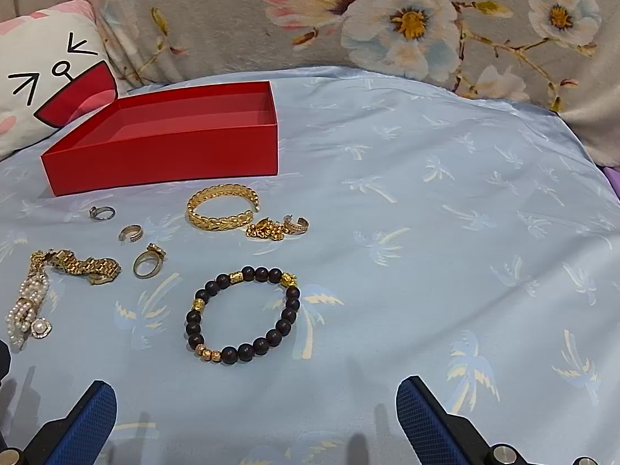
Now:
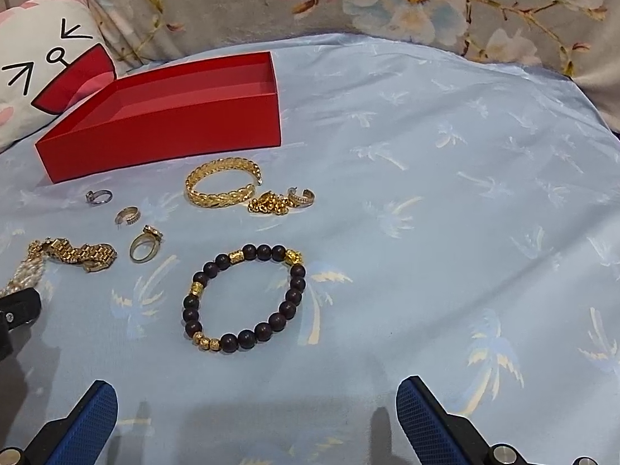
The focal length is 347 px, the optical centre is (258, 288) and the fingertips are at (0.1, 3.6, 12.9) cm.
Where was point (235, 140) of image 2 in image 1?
[234, 167]
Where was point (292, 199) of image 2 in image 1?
[288, 226]
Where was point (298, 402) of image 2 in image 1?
[293, 410]
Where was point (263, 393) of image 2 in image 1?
[260, 401]
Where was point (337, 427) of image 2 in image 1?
[330, 432]
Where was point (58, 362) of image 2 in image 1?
[61, 367]
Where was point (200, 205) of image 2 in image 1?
[201, 227]
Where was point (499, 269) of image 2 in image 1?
[479, 295]
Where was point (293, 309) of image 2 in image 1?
[288, 326]
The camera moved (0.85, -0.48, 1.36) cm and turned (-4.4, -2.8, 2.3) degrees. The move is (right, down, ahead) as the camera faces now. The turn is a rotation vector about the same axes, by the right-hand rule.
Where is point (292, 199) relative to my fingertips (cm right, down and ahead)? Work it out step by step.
Same point in image 1: (288, 226)
Lens distortion: small
Without the rotation = (288, 226) rotated by (4.4, 2.8, -2.3) degrees = (303, 196)
Disparity in x = 303 - 292 = 11 px
Pixels from centre = 303 - 258 = 45 px
Depth = (focal length * move right - pixels from centre * move ahead) / disparity = (347 * 0.85 - 45 * 1.36) / 11 = (294.95 - 61.2) / 11 = 233.75 / 11 = 21.2 cm
Right of the camera ~ 2.2 cm
Down from the camera ~ -5.6 cm
From the fingertips = (right, down, depth) - fingertips = (2.2, -5.6, 21.2) - (0.1, 3.6, 12.9) = (2.1, -9.2, 8.3) cm
Would closing now pinch that exact spot? no
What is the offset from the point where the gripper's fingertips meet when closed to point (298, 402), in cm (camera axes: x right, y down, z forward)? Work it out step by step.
Same point in image 1: (293, 410)
Lens distortion: small
Without the rotation = (293, 410) rotated by (4.4, 2.8, -2.3) degrees = (313, 380)
Disparity in y = 380 - 402 = -22 px
Pixels from centre = 380 - 288 = 92 px
Depth = (focal length * move down - pixels from centre * move ahead) / disparity = (347 * (-0.48) - 92 * 1.36) / (-22) = (-166.56 - 125.12) / (-22) = -291.68 / (-22) = 13.3 cm
Right of the camera ~ 1.6 cm
Down from the camera ~ 4.6 cm
From the fingertips = (right, down, depth) - fingertips = (1.6, 4.6, 13.3) - (0.1, 3.6, 12.9) = (1.5, 1.0, 0.4) cm
Would closing now pinch that exact spot? maybe
